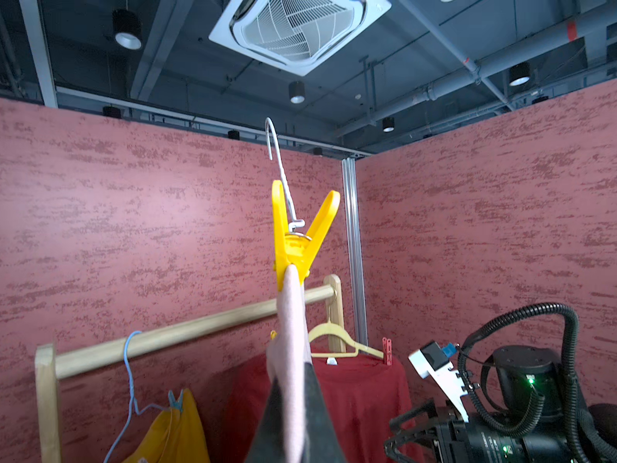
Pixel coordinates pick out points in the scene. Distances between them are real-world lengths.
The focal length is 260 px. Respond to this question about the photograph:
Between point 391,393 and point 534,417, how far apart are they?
359 mm

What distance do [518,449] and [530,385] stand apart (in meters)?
0.07

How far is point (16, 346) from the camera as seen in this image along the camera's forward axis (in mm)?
389

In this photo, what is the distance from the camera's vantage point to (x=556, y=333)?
0.63 m

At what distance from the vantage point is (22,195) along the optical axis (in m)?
0.40

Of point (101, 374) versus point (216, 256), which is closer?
point (101, 374)

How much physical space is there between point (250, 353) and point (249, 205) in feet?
1.21

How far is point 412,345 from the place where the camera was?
87.7 centimetres

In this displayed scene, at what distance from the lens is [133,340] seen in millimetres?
364

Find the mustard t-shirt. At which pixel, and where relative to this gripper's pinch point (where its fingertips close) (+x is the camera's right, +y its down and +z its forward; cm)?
(170, 437), offset (-23.1, 27.9, 33.7)

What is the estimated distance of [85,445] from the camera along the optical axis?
445 millimetres

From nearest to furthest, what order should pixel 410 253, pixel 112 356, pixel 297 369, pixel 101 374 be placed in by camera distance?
pixel 297 369, pixel 112 356, pixel 101 374, pixel 410 253

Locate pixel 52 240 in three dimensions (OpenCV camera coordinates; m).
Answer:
(-0.441, 0.014, 0.421)

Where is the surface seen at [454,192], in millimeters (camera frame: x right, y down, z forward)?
(410, -104, 762)

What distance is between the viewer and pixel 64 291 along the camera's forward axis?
16.92 inches

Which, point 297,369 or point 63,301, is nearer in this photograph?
point 297,369

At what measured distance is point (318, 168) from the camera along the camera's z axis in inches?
35.36

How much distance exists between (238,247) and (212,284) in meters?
0.11
